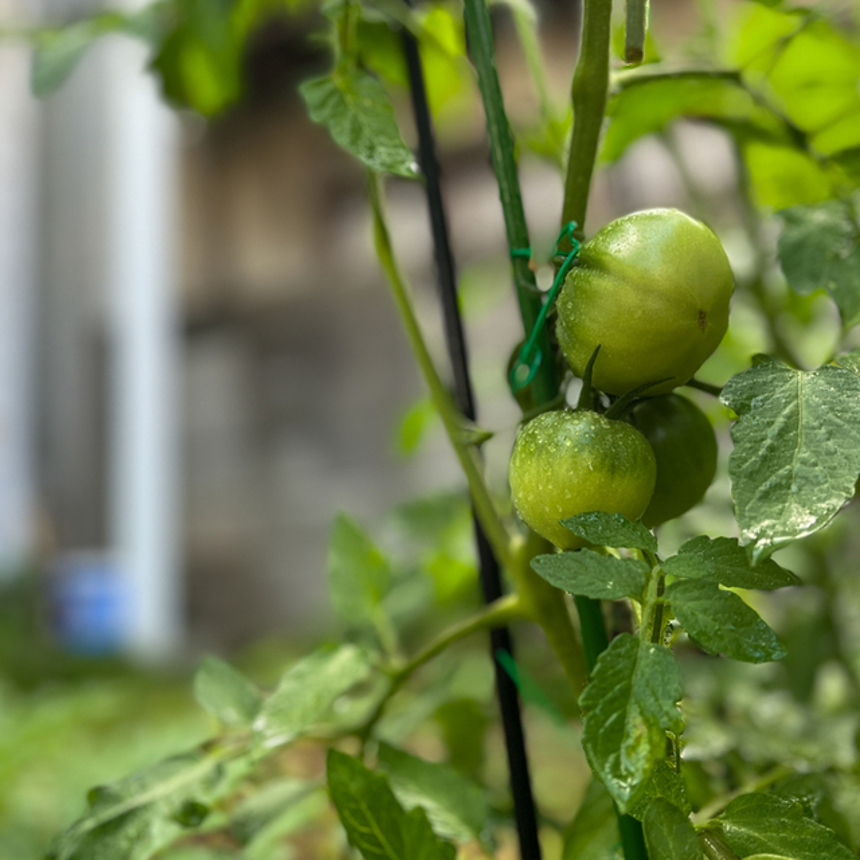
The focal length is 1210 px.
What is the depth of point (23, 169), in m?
2.985
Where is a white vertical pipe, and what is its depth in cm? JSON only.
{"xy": [144, 350], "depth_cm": 289.8}
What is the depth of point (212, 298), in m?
3.045
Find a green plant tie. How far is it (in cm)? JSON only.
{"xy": [531, 343], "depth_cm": 44.5}
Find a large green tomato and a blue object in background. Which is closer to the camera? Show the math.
Large green tomato: pixel (645, 301), depth ~ 40.3 cm
Blue object in background: pixel (89, 605), depth ~ 268.5 cm
Depths: 40.3 < 268.5
Closer: large green tomato
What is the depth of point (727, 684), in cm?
67.6
